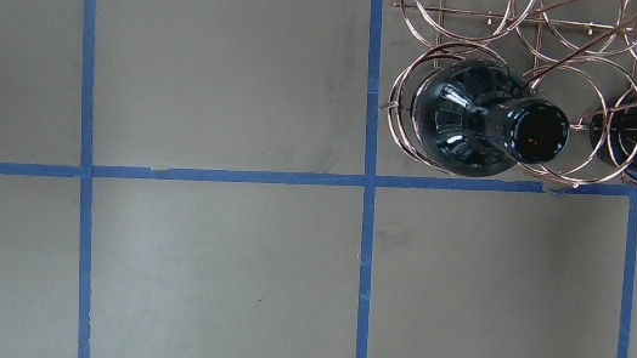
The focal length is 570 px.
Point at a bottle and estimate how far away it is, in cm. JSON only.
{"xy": [477, 121], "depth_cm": 30.4}
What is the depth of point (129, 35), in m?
0.479
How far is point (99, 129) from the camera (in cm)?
48.4
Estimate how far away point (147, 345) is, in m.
0.498
